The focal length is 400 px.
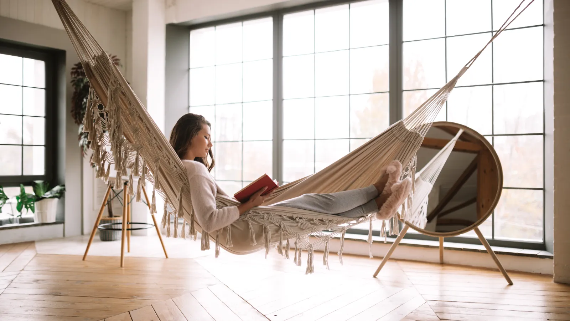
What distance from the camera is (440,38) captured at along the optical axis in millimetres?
3045

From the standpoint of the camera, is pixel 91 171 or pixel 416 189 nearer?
pixel 416 189

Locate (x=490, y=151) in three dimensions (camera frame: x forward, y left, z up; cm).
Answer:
(248, -127, 5)

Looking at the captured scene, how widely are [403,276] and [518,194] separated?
3.45 ft

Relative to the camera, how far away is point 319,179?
193cm

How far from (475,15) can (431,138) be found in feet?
3.53

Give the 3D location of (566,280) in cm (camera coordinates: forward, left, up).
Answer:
(241, -170, -72)

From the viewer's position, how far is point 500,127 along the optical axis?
2.87 m

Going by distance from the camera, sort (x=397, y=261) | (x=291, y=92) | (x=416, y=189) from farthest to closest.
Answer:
(x=291, y=92)
(x=397, y=261)
(x=416, y=189)

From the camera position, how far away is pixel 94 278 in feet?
8.13

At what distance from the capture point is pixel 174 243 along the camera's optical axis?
140 inches

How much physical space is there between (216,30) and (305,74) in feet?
3.71

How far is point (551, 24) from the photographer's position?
102 inches

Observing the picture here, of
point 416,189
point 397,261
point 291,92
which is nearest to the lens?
point 416,189

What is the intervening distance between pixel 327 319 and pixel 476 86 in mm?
2075

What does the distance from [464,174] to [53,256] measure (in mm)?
2975

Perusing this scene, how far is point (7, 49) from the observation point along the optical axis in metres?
3.57

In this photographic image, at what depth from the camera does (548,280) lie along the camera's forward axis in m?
2.49

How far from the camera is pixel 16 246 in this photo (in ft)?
11.0

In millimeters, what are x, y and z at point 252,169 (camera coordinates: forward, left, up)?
(3836, 312, -87)

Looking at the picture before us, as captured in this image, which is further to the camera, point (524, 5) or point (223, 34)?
point (223, 34)

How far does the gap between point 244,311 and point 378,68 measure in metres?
2.20

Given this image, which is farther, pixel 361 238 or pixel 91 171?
pixel 91 171
